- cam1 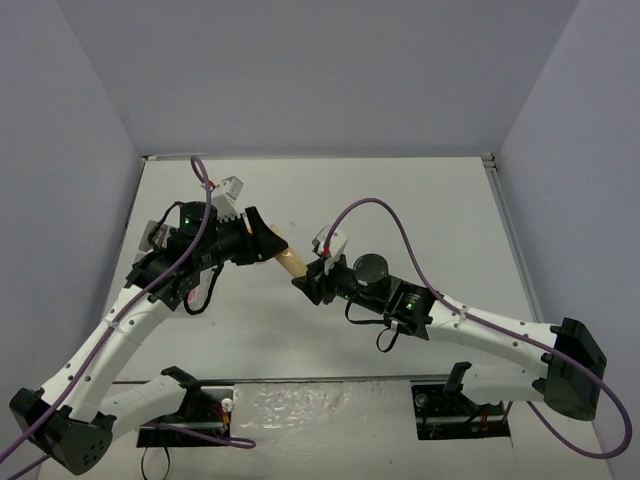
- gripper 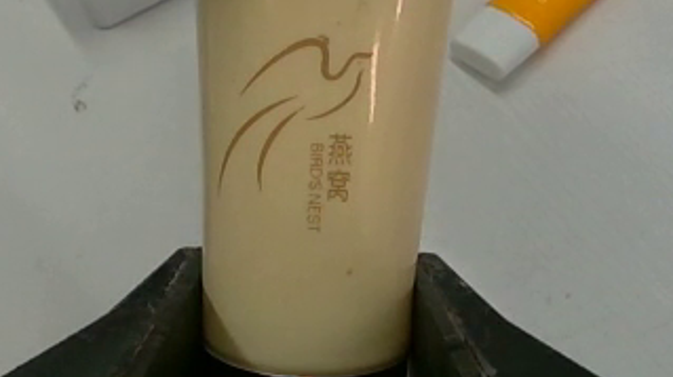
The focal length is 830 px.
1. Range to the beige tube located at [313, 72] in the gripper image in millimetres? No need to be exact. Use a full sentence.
The camera's distance to the beige tube located at [313, 72] in the gripper image comes out to 111 millimetres.
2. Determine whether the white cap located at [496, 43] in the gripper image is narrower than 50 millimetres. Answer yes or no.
yes
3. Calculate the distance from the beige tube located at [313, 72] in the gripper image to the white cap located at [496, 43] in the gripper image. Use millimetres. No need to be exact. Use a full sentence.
The distance separating the beige tube located at [313, 72] in the gripper image and the white cap located at [496, 43] in the gripper image is roughly 305 millimetres.
